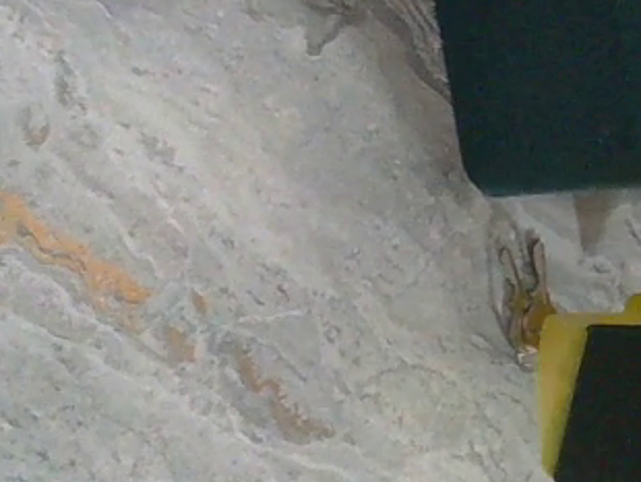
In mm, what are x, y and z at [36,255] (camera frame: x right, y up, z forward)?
(-54, -3, 159)

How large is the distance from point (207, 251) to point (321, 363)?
1.49 inches

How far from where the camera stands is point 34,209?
6.27 inches

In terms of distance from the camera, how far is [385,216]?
19.7 centimetres

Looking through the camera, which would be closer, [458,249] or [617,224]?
[458,249]

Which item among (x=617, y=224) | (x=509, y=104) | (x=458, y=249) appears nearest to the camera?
(x=509, y=104)

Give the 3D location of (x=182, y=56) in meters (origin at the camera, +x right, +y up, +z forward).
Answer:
(-0.028, 0.038, 0.173)

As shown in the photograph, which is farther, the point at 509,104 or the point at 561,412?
the point at 509,104

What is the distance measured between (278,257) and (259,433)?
39 millimetres

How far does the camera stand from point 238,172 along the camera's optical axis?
17.9 cm

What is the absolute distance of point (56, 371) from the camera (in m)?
0.161

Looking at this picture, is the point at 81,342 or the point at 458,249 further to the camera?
the point at 458,249

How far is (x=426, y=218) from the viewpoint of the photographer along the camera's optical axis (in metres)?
0.203

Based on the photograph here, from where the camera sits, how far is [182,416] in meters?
0.173

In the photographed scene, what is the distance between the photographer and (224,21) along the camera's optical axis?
178mm

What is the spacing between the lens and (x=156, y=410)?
17.0 cm

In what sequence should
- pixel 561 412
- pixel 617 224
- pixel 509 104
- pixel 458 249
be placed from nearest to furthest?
pixel 561 412 → pixel 509 104 → pixel 458 249 → pixel 617 224

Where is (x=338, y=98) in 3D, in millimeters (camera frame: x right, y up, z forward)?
(4, 33, 191)

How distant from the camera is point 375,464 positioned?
0.642ft

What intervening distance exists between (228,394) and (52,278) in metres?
0.044

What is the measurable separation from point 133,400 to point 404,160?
0.085 meters
